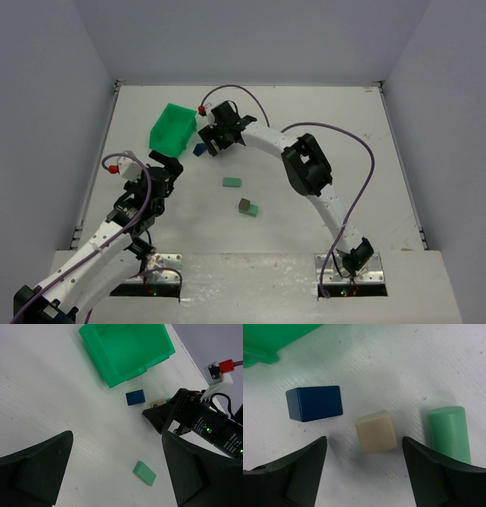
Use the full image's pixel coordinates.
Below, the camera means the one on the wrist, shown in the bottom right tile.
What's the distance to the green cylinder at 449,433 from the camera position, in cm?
Roughly 12.0 cm.
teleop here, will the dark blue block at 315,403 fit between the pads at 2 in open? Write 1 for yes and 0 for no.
1
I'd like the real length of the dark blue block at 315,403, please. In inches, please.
2.2 in or so.
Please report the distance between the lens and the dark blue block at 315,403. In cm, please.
The camera is 13.6 cm from the dark blue block at 315,403.
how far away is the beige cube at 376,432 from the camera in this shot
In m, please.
It's roughly 0.124 m from the lens.
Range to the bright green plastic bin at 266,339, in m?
0.124 m or so.
